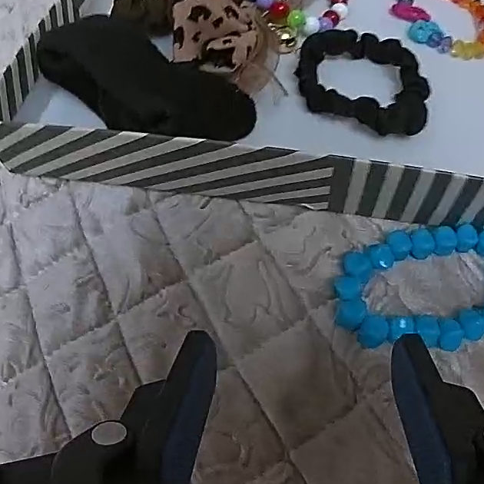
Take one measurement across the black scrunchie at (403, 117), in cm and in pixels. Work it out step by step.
Real span ≈ 6.0 cm
Opposite edges: (297, 66), (427, 96)
Span in the image = √((427 − 297)² + (96 − 66)²) = 133 px
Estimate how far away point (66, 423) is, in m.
0.134
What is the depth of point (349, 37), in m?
0.216
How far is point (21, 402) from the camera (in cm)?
13.6
